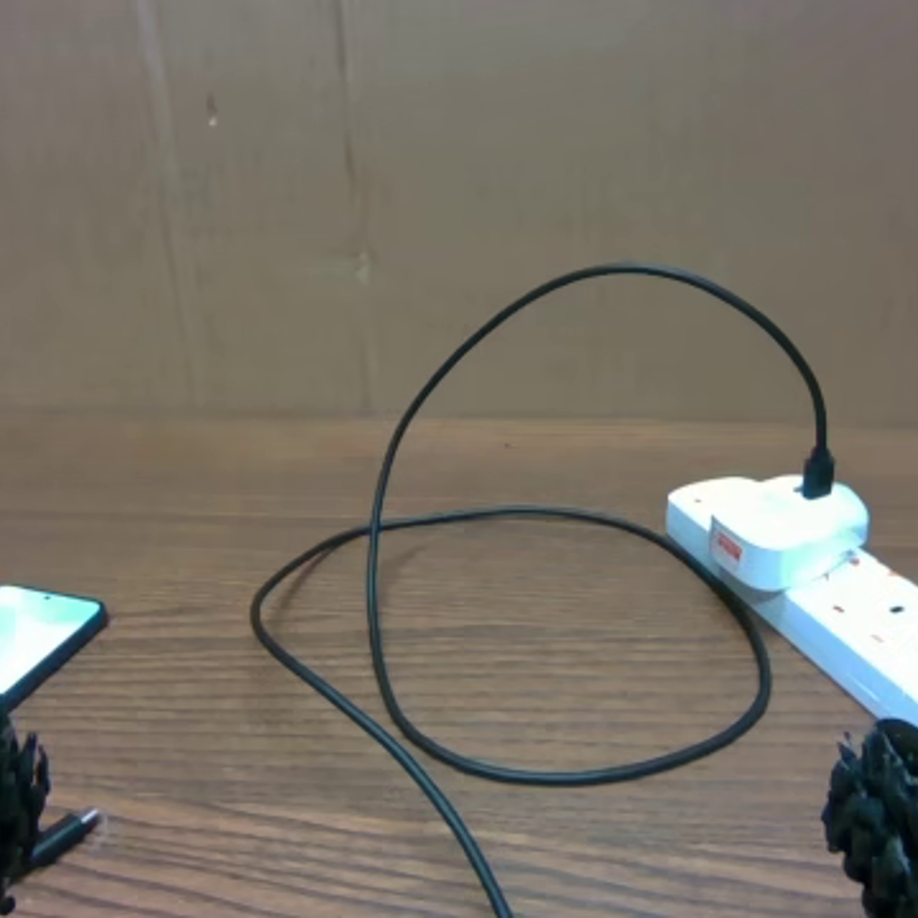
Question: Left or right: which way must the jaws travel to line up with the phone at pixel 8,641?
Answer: left

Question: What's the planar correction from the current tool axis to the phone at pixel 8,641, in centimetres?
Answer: 21.9 left, then 17.7 down

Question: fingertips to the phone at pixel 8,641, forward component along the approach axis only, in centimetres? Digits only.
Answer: 25.3

